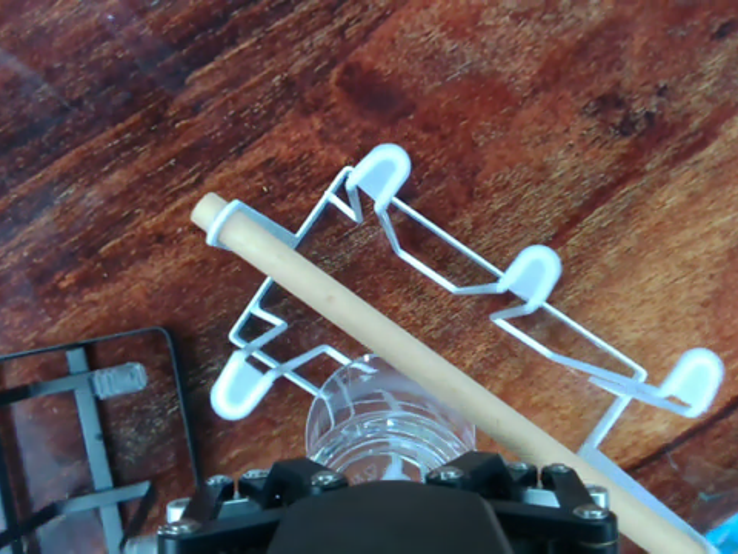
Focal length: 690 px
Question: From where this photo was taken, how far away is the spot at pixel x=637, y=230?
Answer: 0.450 m.

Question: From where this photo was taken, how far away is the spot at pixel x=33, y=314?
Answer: 0.460 m.

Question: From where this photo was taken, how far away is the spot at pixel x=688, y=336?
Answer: 0.449 m.

